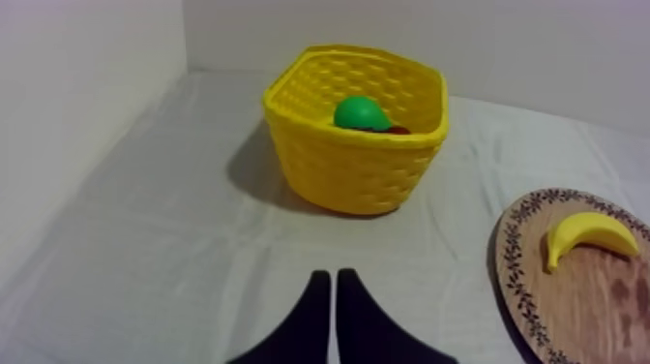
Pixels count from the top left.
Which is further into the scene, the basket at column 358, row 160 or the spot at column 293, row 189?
the spot at column 293, row 189
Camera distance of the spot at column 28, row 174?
312 mm
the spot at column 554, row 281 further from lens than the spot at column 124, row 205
no
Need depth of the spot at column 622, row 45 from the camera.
517 mm
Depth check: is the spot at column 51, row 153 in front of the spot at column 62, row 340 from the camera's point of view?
no
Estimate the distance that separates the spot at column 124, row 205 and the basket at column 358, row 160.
268 mm
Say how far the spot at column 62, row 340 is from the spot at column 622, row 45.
944 mm
